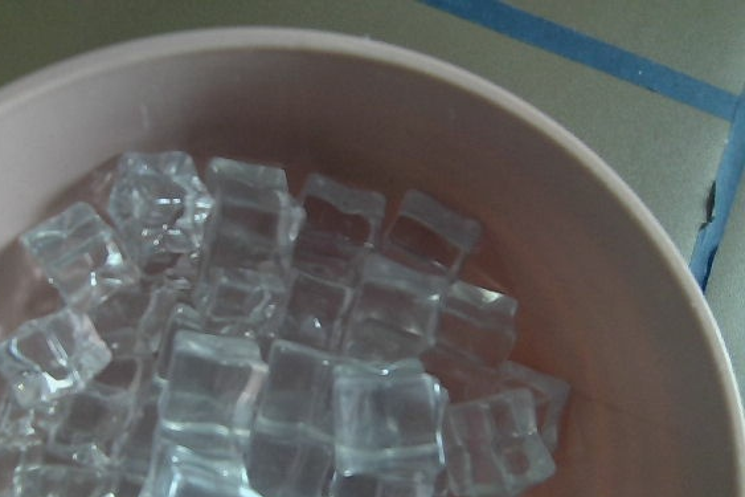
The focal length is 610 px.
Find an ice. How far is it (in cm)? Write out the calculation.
Position in the image: (73, 245)
Endpoints: (54, 217), (105, 297)
Apparent size = sqrt((105 - 54)^2 + (297 - 217)^2) = 95 px
True size: about 2.3 cm
Distance = focal length * true size / apparent size = 610 * 2.3 / 95 = 14.8 cm
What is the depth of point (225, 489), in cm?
14.9
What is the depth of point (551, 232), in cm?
14.5
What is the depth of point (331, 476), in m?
0.155
